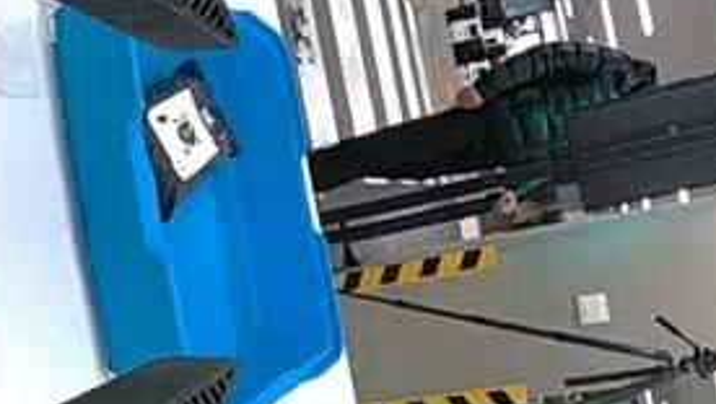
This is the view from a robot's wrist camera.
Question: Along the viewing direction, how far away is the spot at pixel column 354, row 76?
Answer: Around 3.81 metres.

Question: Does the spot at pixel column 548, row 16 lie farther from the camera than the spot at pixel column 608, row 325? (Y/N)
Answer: Y.

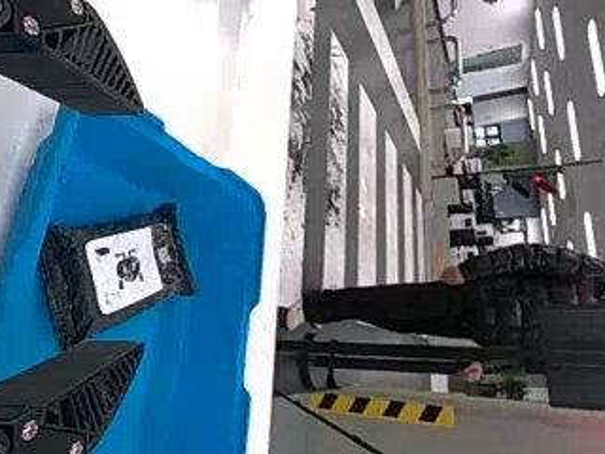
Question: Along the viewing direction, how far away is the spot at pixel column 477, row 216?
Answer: Around 7.17 metres.

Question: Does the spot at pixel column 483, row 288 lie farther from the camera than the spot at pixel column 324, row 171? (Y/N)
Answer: N.

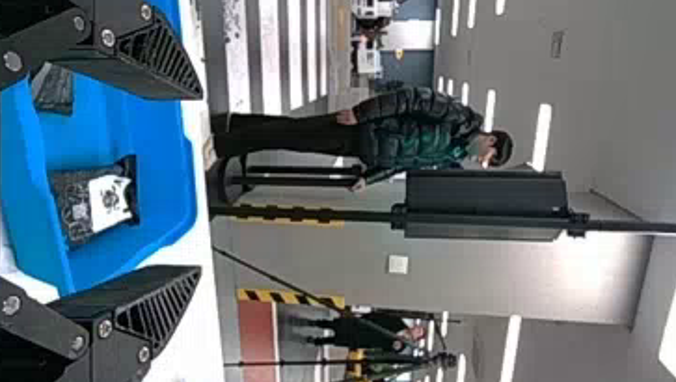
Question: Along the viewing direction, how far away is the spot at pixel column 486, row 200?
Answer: Around 1.83 metres.

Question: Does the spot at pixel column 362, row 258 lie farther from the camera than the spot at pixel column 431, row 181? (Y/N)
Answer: Y.

